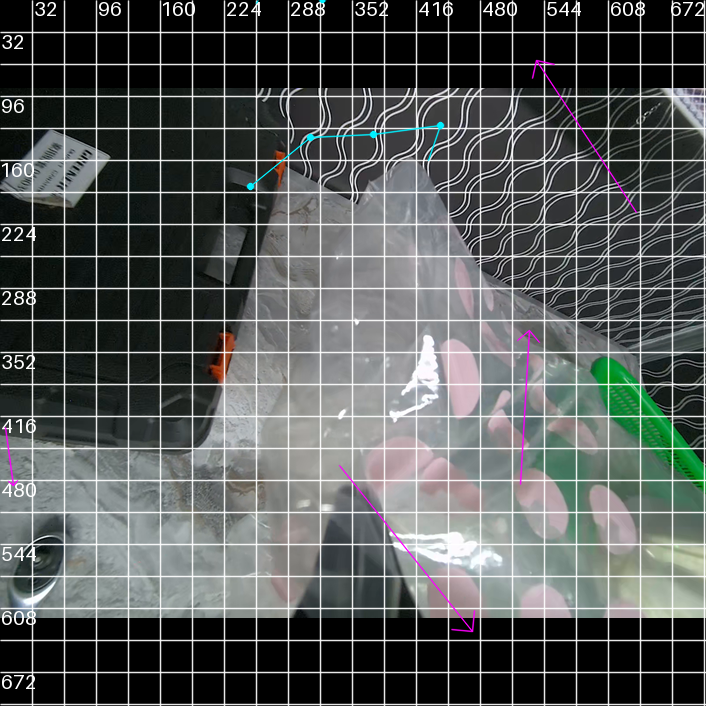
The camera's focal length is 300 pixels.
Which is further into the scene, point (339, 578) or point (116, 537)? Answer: In this photo, of point (339, 578) and point (116, 537), the more distant one is point (116, 537).
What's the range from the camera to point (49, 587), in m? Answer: The range from the camera to point (49, 587) is 0.206 m.
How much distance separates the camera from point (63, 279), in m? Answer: The camera sees point (63, 279) at a depth of 0.204 m.
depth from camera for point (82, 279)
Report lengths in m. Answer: As far as I can tell, point (82, 279) is 0.209 m from the camera.
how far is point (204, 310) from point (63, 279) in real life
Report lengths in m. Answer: Point (204, 310) lies at a distance from point (63, 279) of about 0.087 m.
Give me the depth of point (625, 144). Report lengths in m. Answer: Looking through the camera, point (625, 144) is about 0.365 m away.
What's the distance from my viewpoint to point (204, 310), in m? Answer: Looking through the camera, point (204, 310) is about 0.238 m away.
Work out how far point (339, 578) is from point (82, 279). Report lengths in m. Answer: The direct distance between point (339, 578) and point (82, 279) works out to 0.252 m.
